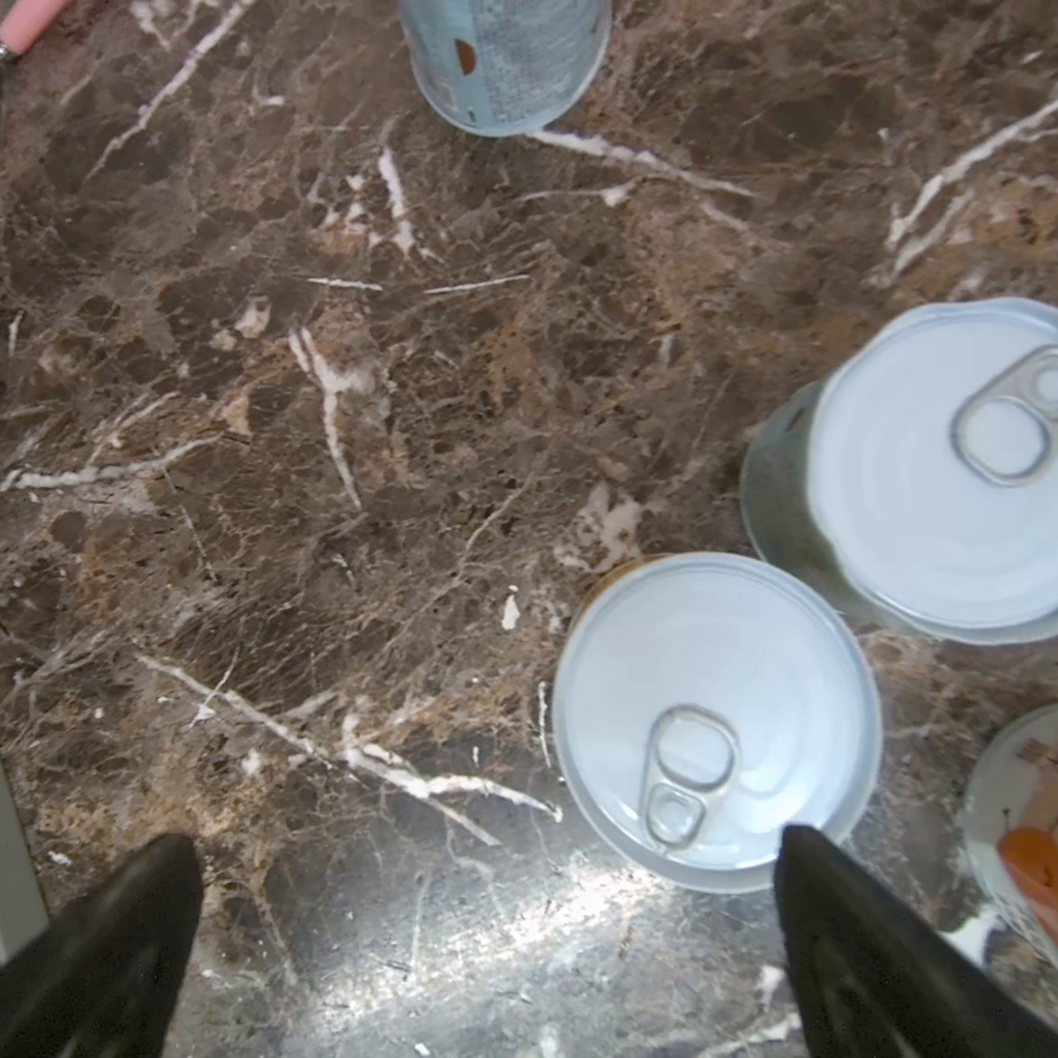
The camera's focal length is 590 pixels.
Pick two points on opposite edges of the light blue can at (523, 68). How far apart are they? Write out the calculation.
Actual size ≈ 6.5 cm
Endpoints: (413, 68), (598, 68)
Size in pixels = 598 − 413 = 185 px
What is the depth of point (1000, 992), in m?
0.061
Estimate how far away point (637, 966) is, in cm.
20.1
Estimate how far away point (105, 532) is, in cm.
24.1
